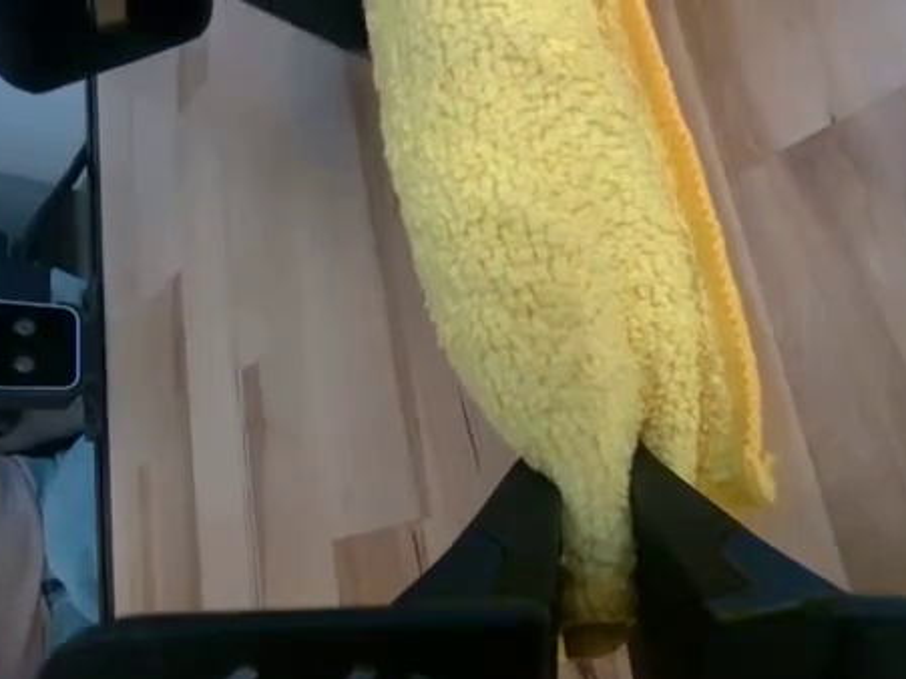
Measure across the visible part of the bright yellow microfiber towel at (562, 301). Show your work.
Actual size ~ 4.7 cm
Opposite edges: (440, 340), (724, 252)
Size in pixels = sqrt((724 - 440)**2 + (340 - 252)**2) = 297 px
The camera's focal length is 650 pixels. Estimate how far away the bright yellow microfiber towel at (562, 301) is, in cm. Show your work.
Distance from the camera = focal length * actual size / size in pixels = 650 * 4.7 / 297 = 10.3 cm
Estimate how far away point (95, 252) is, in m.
0.318
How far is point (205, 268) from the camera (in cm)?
22.8
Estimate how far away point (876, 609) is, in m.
0.036
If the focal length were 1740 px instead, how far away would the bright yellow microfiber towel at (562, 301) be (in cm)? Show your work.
Distance from the camera = focal length * actual size / size in pixels = 1740 * 4.7 / 297 = 27.5 cm
